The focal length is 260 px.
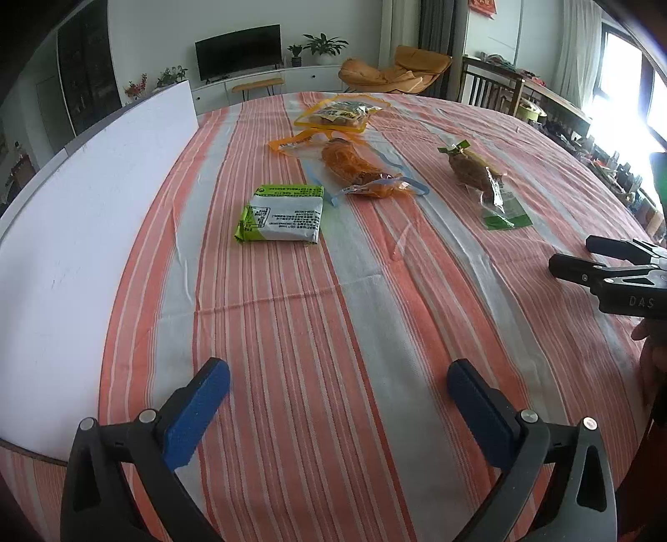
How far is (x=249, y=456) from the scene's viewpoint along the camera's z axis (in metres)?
0.095

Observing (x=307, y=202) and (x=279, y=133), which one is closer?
(x=307, y=202)

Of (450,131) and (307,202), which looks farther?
(450,131)

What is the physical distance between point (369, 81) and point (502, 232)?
7.476 feet

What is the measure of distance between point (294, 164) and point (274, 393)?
0.217m

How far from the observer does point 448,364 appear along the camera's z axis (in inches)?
4.80

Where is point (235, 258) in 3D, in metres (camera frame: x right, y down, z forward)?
(-0.069, -0.018, 0.165)

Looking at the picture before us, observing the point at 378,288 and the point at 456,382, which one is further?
the point at 378,288

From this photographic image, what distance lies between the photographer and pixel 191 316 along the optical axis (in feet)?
0.452

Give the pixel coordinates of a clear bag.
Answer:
[357,168]

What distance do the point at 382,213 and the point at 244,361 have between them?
0.144 m

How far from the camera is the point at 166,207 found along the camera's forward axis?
8.22 inches

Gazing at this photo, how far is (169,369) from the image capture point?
0.385ft

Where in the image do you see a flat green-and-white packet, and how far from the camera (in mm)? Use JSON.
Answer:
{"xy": [283, 214], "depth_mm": 171}

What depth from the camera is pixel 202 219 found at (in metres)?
0.192

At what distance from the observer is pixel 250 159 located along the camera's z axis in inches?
10.07

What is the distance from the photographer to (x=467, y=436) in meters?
0.098

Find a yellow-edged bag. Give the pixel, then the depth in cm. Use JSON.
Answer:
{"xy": [337, 114], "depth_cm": 29.4}

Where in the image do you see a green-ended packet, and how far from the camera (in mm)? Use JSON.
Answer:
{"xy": [483, 179], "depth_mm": 208}

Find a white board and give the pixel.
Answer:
[84, 217]

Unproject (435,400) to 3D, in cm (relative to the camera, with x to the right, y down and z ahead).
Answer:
(4.8, 5.6, 11.1)

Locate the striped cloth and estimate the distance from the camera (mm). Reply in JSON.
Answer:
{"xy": [333, 313], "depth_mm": 140}

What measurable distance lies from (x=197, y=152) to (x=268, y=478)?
1.235 feet
